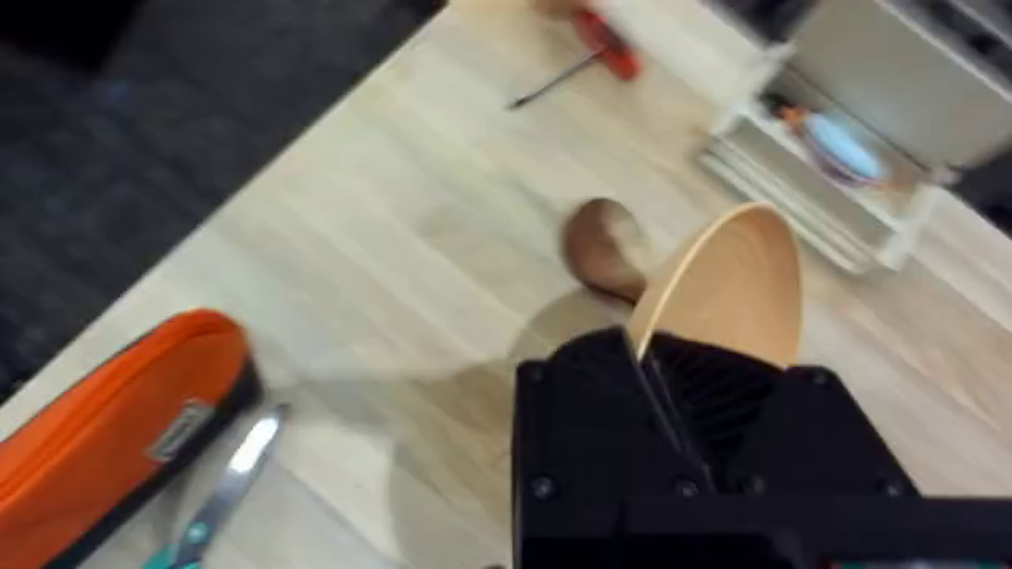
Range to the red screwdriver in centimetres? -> Measured from the camera, the red screwdriver is 51.7 centimeters away.
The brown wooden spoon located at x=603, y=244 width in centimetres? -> A gripper closing on the brown wooden spoon located at x=603, y=244 needs an opening of about 6.6 centimeters.
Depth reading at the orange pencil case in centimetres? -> The camera is separated from the orange pencil case by 30.0 centimeters.
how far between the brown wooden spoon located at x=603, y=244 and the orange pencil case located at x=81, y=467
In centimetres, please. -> The estimated distance from the orange pencil case located at x=81, y=467 to the brown wooden spoon located at x=603, y=244 is 36.6 centimeters.
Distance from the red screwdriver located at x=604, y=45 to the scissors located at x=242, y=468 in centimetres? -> distance from the scissors located at x=242, y=468 to the red screwdriver located at x=604, y=45 is roughly 45.1 centimeters
